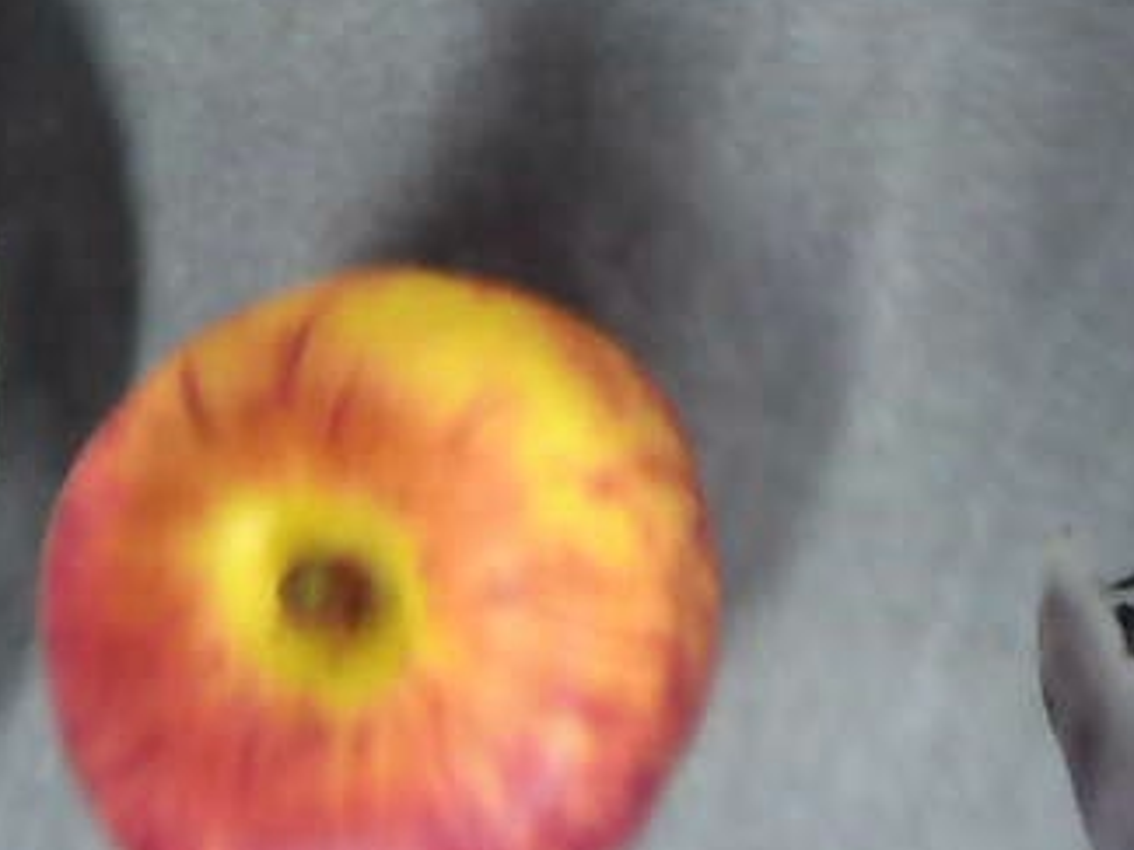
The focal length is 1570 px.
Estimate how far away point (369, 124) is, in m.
0.219
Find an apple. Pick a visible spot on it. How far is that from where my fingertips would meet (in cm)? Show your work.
Where the fingertips would meet: at (509, 614), depth ≈ 13.4 cm
Apple: at (379, 578), depth ≈ 15.1 cm
Forward = object depth − fingertip depth = 15.1 − 13.4 = 1.7 cm
Right of the fingertips ≈ -1.2 cm
Down from the fingertips ≈ 0.0 cm
Total distance = √(forward² + right² + down²) = √(1.7² + (-1.2)² + 0.0²) = 2.1 cm
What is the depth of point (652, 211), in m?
0.214
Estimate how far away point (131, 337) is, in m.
0.221
